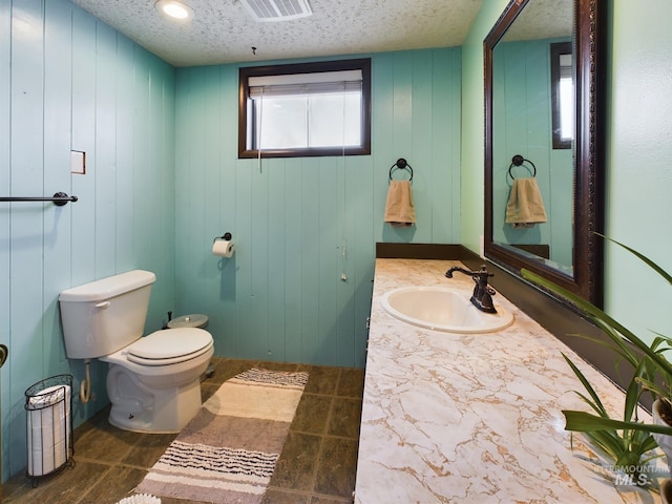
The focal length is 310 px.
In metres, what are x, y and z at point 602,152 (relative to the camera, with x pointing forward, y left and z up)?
(0.72, -0.62, 0.23)

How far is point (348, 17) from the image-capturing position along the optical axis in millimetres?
1715

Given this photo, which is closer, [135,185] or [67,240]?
[67,240]

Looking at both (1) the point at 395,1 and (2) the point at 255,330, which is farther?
(2) the point at 255,330

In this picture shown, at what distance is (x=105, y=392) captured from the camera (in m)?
1.82

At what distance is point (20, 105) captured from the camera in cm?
133

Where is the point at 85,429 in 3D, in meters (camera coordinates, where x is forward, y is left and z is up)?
(1.63, 1.33, -0.95)

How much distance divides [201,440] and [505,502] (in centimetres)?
158

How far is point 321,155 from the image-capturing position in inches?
85.3

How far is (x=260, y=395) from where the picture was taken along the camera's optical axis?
1.91 metres

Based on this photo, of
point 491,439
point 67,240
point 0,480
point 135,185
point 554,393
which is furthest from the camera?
point 135,185

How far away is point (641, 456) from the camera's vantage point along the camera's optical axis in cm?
43

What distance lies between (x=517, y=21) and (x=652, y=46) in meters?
0.76

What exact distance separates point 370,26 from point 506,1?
2.54 ft

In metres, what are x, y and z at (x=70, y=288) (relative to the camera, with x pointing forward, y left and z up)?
(1.57, 1.36, -0.19)

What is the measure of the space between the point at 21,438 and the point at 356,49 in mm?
2754

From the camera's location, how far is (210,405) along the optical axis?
71.2 inches

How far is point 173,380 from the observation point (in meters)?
1.57

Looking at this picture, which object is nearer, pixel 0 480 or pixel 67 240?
pixel 0 480

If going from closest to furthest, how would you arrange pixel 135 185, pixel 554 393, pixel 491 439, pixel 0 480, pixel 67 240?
pixel 491 439 < pixel 554 393 < pixel 0 480 < pixel 67 240 < pixel 135 185

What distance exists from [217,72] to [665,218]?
8.48 ft

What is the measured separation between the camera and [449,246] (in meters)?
2.08

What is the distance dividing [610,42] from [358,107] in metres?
1.64
